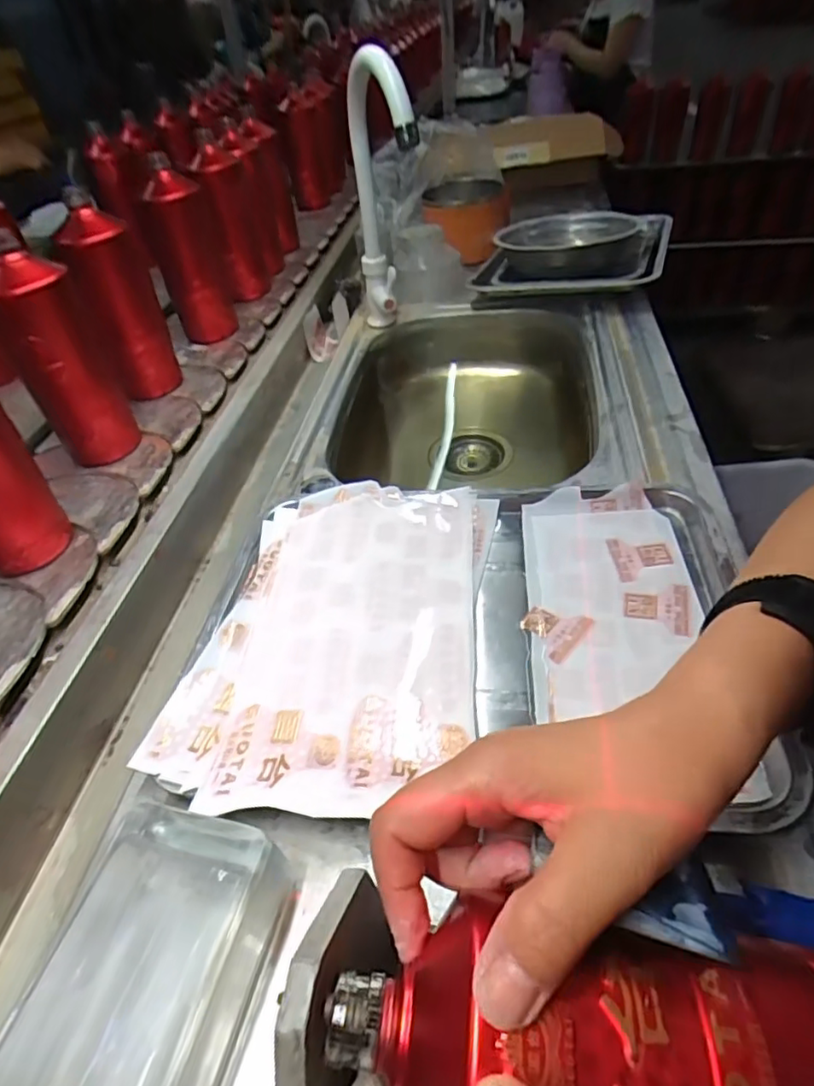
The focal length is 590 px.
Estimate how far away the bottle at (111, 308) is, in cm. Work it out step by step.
Opposite edges: (70, 190), (171, 393)
Real span ~ 25.8 cm
Apparent span = sqrt((171 - 70)**2 + (393 - 190)**2) = 227 px
Distance from the camera = focal length * real span / apparent span = 590 * 25.8 / 227 = 67.1 cm
